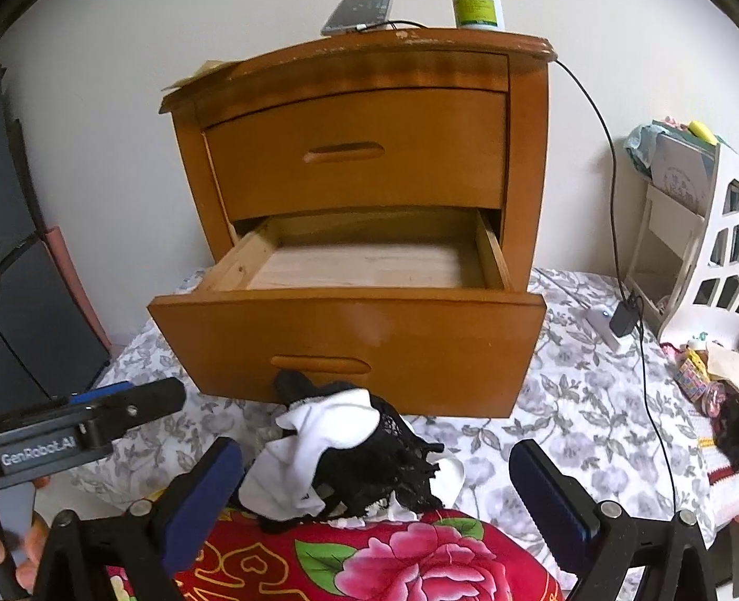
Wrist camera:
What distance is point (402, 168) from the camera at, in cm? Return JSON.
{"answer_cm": 36.2}
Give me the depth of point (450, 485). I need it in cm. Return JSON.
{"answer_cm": 32.9}
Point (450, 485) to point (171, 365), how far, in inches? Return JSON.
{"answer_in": 23.7}
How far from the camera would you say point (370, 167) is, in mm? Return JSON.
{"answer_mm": 367}
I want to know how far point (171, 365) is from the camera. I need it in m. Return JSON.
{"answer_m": 0.595}
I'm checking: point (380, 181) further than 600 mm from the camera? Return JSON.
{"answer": false}
